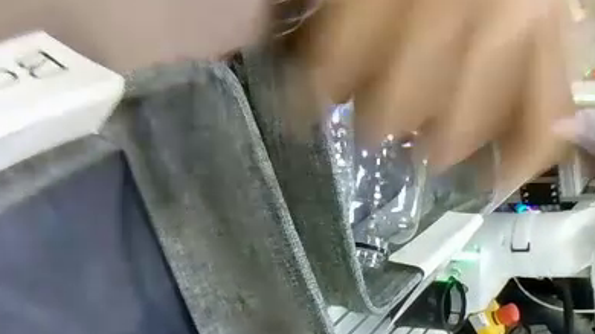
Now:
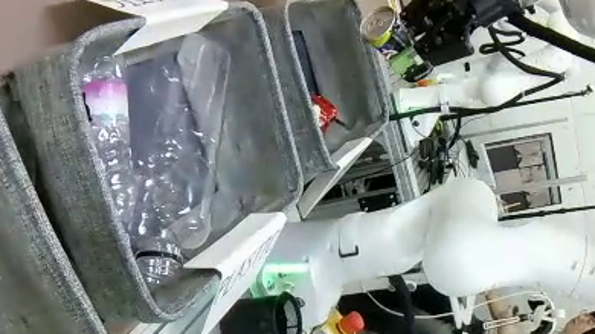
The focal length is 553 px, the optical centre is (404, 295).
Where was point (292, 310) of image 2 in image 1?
[457, 296]
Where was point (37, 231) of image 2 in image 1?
[278, 228]
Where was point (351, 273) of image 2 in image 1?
[519, 269]
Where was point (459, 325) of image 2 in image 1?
out of view
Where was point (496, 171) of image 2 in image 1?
out of view
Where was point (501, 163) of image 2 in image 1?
out of view
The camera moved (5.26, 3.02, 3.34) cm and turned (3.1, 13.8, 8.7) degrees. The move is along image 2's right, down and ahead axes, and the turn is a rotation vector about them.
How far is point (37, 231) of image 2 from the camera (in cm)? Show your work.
Same point in image 1: (278, 228)
Lens distortion: too large to triangulate
Depth by eye ≈ 26.3 cm
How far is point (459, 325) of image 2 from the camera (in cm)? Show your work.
Same point in image 1: out of view, so can't triangulate
Depth by eye ≈ 217.3 cm
